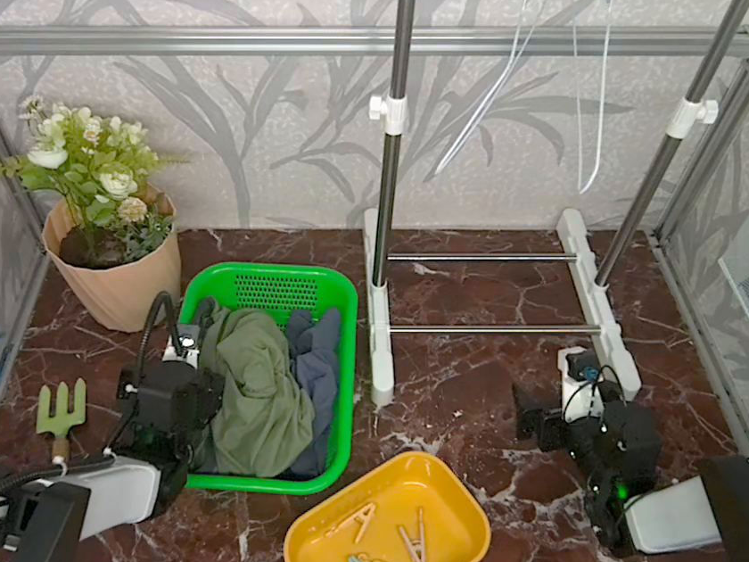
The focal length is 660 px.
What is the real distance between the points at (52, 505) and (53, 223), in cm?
63.6
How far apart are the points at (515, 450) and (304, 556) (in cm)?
34.0
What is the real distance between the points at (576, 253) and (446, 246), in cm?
22.7
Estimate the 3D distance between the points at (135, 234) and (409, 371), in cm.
48.1
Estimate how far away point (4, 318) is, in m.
1.163
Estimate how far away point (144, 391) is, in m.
0.715
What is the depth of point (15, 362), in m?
1.063
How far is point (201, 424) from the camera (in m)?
0.878
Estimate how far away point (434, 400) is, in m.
1.009
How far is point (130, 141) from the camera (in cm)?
95.9
